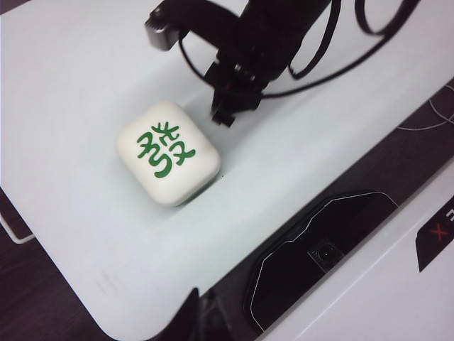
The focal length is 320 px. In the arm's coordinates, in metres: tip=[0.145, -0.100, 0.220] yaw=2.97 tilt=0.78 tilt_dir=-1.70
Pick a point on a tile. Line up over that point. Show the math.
Tile: at (168, 152)
Spot straight below the gripper: (233, 272)
Offset right in the picture ~ -0.072 m
Offset up in the picture ~ 0.126 m
Picture right, in the arm's axes = (cos(yaw), sin(yaw)) = (cos(2.97), sin(2.97)) = (-0.985, 0.171)
Picture up, in the arm's axes = (-sin(yaw), cos(yaw)) = (-0.171, -0.985)
Move = offset right * picture right + offset up * picture up = -0.072 * (-0.985, 0.171) + 0.126 * (-0.171, -0.985) = (0.049, -0.136) m
Target = tip + move = (0.145, -0.100) + (0.049, -0.136) = (0.194, -0.236) m
Length of the move = sqrt(0.049**2 + (-0.136)**2) = 0.145 m
Lined up to begin with (within 0.02 m)? 0.145 >= 0.02, so no
